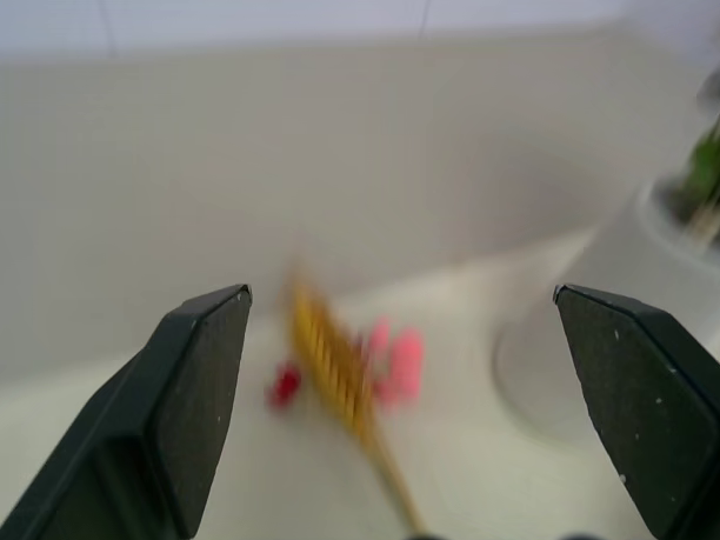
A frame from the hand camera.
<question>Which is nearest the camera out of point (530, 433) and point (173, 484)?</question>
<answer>point (173, 484)</answer>
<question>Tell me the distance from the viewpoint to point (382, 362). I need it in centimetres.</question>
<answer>25.6 centimeters</answer>
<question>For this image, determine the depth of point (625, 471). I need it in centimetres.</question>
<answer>8.0 centimeters</answer>
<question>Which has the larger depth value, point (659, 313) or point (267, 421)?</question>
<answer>point (267, 421)</answer>
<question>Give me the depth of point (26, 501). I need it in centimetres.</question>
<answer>5.3 centimeters</answer>
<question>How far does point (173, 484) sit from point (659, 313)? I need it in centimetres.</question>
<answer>8.2 centimeters</answer>
